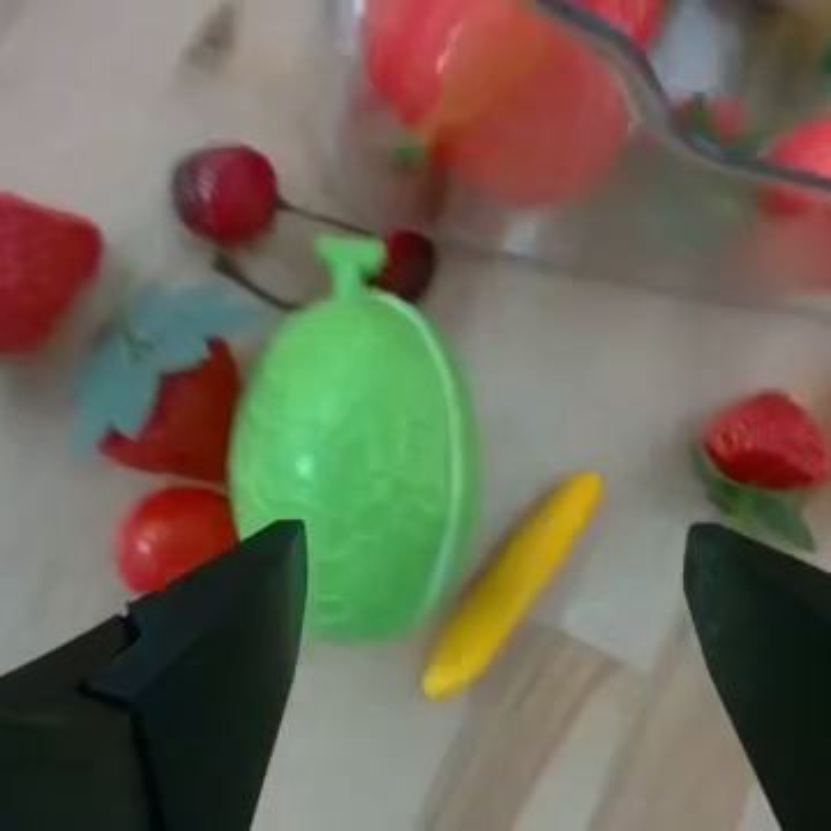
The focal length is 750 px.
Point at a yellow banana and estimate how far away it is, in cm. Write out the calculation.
Pixel: (511, 575)
Opposite edges: (427, 696), (591, 472)
Apparent span = sqrt((591 - 427)^2 + (696 - 472)^2) = 278 px
Actual span ≈ 6.7 cm
Depth = focal length * actual span / apparent span = 750 * 6.7 / 278 = 18.1 cm
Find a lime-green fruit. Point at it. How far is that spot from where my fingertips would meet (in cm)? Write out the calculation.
Where the fingertips would meet: pixel (500, 553), depth ≈ 11.0 cm
Lime-green fruit: pixel (356, 451), depth ≈ 13.6 cm
Ahead = object depth - fingertip depth = 13.6 - 11.0 = 2.6 cm
Right of the fingertips ≈ -2.4 cm
Down from the fingertips ≈ -1.4 cm
Total distance = sqrt(ahead^2 + right^2 + down^2) = sqrt(2.6^2 + (-2.4)^2 + (-1.4)^2) = 3.8 cm
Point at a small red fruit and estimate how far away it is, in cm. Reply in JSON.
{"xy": [169, 536], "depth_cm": 14.5}
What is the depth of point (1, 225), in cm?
13.4
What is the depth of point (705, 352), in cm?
20.8
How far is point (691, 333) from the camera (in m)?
0.21
